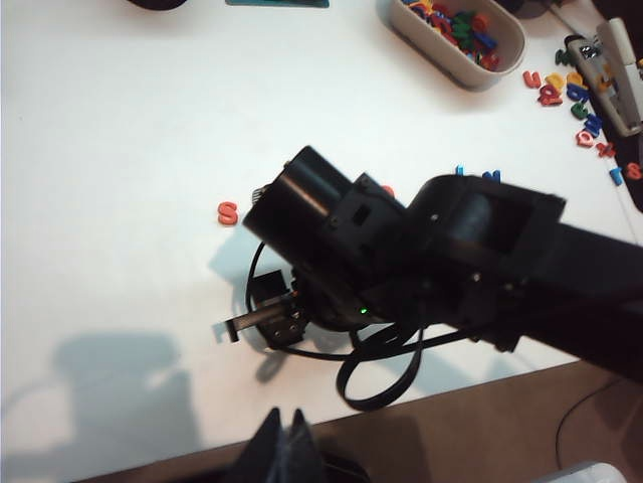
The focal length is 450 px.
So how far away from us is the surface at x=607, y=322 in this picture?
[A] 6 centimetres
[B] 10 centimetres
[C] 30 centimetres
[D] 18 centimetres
D
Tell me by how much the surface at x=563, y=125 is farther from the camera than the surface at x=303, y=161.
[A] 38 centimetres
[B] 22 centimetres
A
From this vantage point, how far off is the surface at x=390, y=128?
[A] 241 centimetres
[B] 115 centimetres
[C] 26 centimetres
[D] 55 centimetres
D
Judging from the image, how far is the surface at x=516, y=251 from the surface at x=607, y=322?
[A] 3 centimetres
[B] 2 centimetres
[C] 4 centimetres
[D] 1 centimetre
C
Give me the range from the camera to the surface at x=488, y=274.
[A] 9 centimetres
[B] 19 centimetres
B
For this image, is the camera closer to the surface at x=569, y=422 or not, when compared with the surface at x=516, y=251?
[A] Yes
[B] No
B
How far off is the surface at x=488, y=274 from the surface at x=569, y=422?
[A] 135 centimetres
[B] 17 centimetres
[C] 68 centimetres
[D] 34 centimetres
A
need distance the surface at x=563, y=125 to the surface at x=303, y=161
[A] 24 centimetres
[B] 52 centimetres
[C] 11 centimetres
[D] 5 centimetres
B
